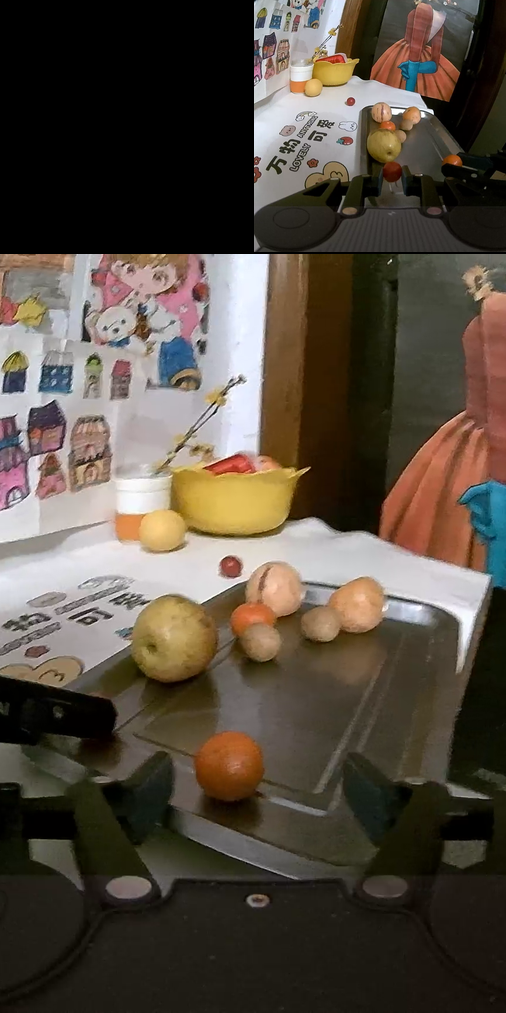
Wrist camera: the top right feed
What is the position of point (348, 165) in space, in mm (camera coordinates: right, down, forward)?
(-48, 59, 212)

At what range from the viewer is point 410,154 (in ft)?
0.841

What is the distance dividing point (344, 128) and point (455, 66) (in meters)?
0.907

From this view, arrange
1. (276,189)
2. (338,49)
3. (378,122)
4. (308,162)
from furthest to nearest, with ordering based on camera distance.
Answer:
(338,49) → (378,122) → (308,162) → (276,189)

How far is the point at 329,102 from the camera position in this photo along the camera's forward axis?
40.1cm

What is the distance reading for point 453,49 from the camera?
777 millimetres

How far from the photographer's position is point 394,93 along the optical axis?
57.6cm

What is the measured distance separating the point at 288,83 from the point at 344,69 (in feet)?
0.674

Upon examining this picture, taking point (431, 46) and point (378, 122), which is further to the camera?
point (431, 46)

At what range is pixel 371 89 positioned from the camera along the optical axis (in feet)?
1.856

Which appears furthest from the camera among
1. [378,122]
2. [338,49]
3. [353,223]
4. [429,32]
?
[429,32]

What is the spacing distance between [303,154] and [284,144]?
0.050 metres

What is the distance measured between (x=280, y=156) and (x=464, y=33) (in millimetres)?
1124

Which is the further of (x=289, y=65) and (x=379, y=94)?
(x=379, y=94)

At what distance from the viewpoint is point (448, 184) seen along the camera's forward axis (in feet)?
0.265

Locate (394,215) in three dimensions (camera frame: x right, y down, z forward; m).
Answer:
(0.006, 0.038, 0.052)

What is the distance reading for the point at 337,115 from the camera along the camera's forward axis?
1.118ft

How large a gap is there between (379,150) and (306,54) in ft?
1.659

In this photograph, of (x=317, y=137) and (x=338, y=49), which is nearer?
(x=317, y=137)

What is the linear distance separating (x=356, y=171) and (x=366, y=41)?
813 mm

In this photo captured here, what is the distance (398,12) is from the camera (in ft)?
2.185

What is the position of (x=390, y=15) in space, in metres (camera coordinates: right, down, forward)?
(0.046, -0.672, 0.677)

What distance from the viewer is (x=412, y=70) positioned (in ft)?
2.835
